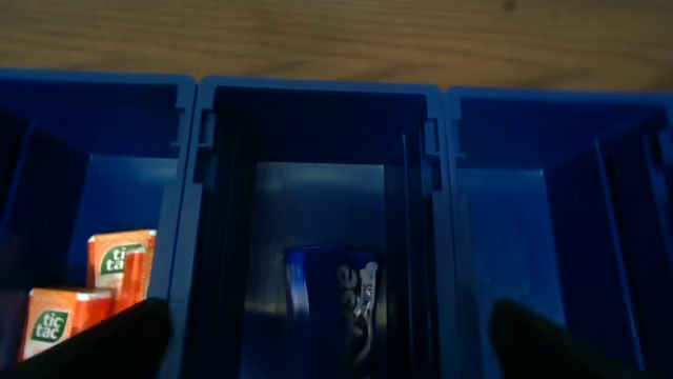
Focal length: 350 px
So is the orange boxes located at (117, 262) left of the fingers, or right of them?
Left, I think.

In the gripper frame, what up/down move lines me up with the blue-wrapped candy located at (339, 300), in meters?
Go 0.05 m down.

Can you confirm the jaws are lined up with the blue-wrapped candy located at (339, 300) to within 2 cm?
no

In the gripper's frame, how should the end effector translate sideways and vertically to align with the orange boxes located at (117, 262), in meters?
Move the gripper 0.11 m left and 0.04 m down.

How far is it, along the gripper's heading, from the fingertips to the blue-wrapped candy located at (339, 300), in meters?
About 0.05 m.

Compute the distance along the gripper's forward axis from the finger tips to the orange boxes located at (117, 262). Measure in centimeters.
Roughly 6 cm.

